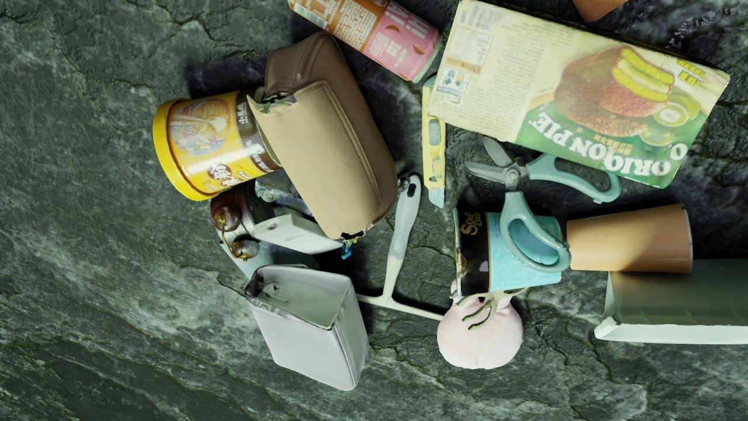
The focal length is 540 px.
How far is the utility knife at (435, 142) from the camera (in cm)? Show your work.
Opposite edges: (433, 75), (433, 204)
Physical span across the line of sight ≈ 14.8 cm
Span in the image = 204 - 75 = 129 px
Depth = focal length * physical span / span in the image = 540 * 14.8 / 129 = 62.0 cm
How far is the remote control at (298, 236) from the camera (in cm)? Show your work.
Opposite edges: (261, 222), (341, 246)
Physical span across the line of sight ≈ 10.7 cm
Span in the image = sqrt((341 - 261)^2 + (246 - 222)^2) = 84 px
Depth = focal length * physical span / span in the image = 540 * 10.7 / 84 = 68.8 cm
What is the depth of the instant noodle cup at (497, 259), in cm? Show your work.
Opposite edges: (454, 236), (562, 236)
Physical span across the line of sight ≈ 12.8 cm
Span in the image = 562 - 454 = 108 px
Depth = focal length * physical span / span in the image = 540 * 12.8 / 108 = 64.0 cm
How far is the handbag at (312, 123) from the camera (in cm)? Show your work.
Opposite edges: (278, 48), (365, 231)
Physical span across the line of sight ≈ 21.2 cm
Span in the image = sqrt((365 - 278)^2 + (231 - 48)^2) = 203 px
Depth = focal length * physical span / span in the image = 540 * 21.2 / 203 = 56.4 cm
